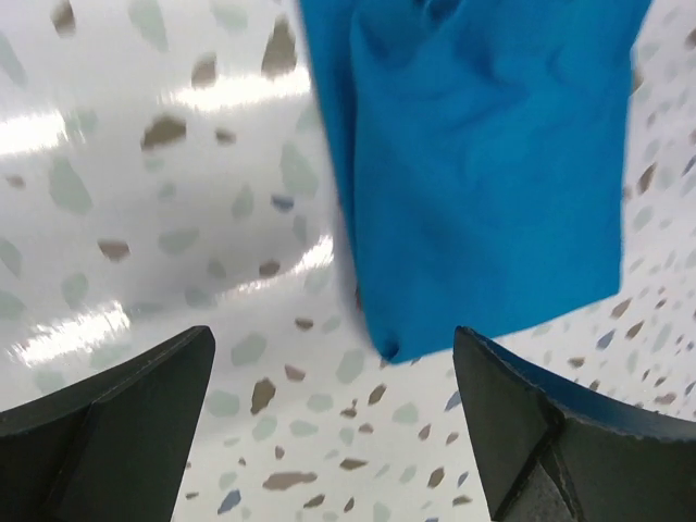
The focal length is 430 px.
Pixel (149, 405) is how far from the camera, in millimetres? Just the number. 100
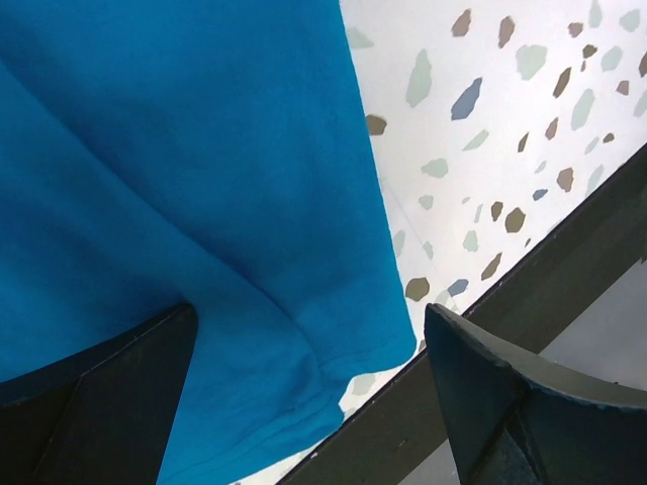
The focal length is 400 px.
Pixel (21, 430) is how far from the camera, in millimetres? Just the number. 63
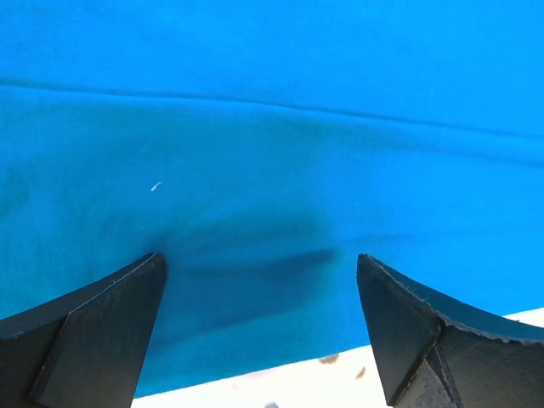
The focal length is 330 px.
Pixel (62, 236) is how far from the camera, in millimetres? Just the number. 134
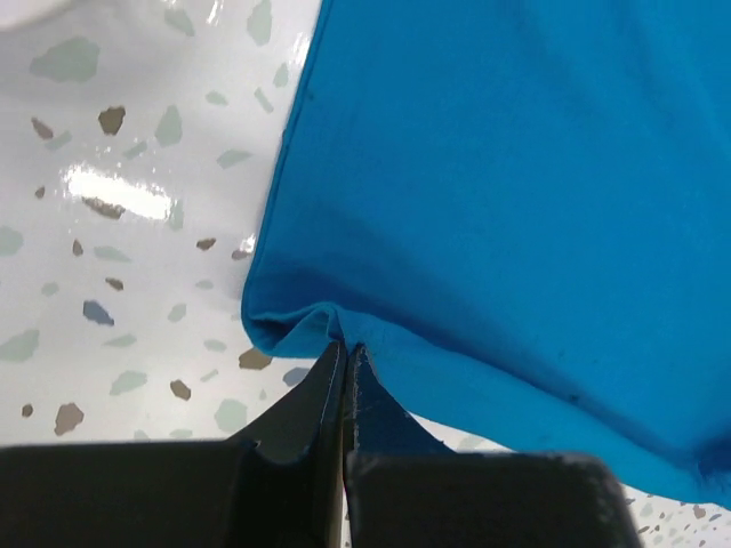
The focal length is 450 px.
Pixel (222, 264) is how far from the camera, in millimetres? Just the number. 214
